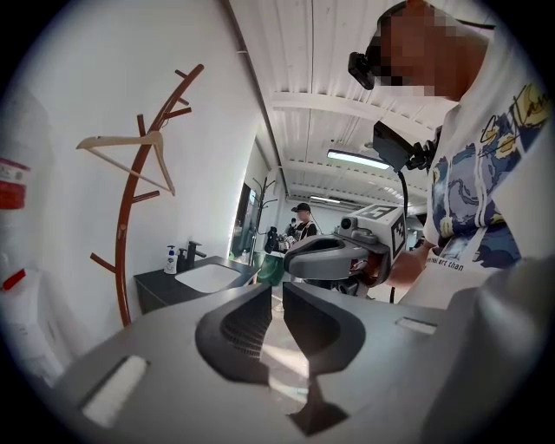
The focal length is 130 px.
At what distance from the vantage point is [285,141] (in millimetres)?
2301

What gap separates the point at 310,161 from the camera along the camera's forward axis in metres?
2.85

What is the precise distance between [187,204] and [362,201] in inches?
177.94

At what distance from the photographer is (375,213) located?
0.17 meters

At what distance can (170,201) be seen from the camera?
2.187ft

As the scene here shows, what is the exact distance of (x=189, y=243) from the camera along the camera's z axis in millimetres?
833

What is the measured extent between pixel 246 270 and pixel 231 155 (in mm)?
1095

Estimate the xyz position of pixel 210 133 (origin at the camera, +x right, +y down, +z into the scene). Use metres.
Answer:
(-0.506, -0.671, 0.844)

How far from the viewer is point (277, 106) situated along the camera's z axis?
4.589 feet

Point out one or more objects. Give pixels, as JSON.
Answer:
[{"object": "rack", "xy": [122, 234]}, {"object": "hanger", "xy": [114, 141]}]

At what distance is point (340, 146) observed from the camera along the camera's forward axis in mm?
2065

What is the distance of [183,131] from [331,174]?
3.02m

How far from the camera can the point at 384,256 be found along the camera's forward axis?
13.3 cm

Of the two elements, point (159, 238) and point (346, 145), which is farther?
point (346, 145)

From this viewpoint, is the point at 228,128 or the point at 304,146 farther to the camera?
the point at 304,146

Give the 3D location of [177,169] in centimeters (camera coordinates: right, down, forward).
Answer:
(-60.3, -31.4, 66.4)

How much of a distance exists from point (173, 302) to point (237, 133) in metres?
1.46

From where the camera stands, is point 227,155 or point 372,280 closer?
point 372,280
